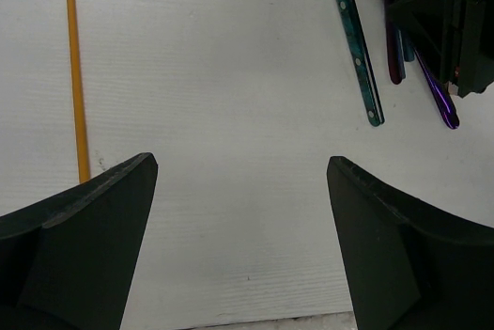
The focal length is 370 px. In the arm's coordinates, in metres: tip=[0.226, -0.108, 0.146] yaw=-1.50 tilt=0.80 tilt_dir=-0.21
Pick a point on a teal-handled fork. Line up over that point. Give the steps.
Teal-handled fork: pixel (346, 6)
Where the gripper would land: (201, 121)
Gap right in the picture ≈ 0.110 m
Gap up in the picture ≈ 0.087 m
Picture right, in the arm's axes = (cos(yaw), sin(yaw)) = (cos(-1.50), sin(-1.50)) = (0.071, -0.997)
Picture up, in the arm's axes = (-sin(yaw), cos(yaw)) = (0.997, 0.071)
Move = gap right × picture right + gap up × picture up = 0.110 × (0.071, -0.997) + 0.087 × (0.997, 0.071) = (0.095, -0.103) m
Target = tip + move = (0.226, -0.108) + (0.095, -0.103) = (0.321, -0.211) m
Distance to move = √(0.095² + (-0.103)²) = 0.140 m
Lined up to begin with (within 0.02 m)? 0.140 ≥ 0.02, so no
